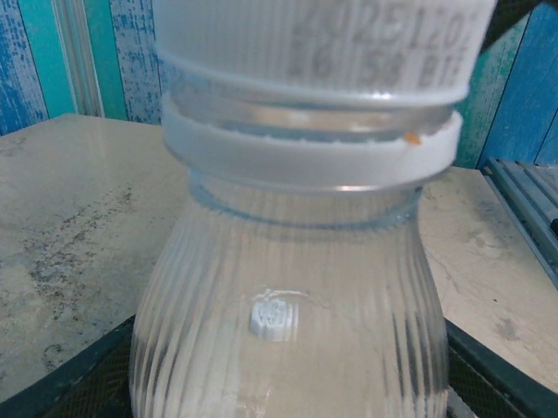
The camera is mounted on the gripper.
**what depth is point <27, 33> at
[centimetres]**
56.7cm.

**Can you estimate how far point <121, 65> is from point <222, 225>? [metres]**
0.704m.

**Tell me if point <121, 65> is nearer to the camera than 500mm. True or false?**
False.

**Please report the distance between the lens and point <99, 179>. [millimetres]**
436mm.

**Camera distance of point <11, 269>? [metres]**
0.288m.

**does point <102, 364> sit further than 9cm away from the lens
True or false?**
False.

